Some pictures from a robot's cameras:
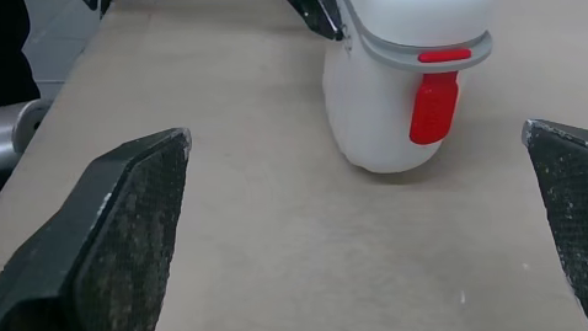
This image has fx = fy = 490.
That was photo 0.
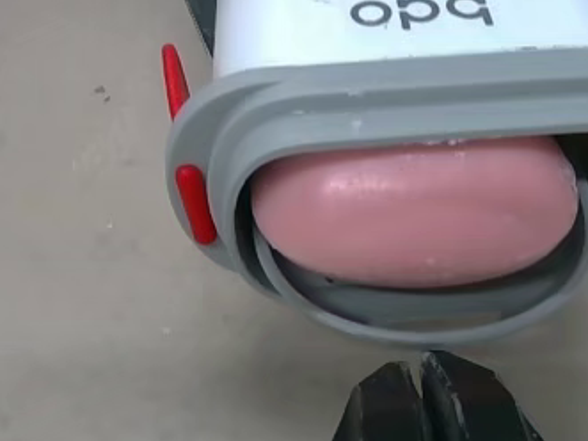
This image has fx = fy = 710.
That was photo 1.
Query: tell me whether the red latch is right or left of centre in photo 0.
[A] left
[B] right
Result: B
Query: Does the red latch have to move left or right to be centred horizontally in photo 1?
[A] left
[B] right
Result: B
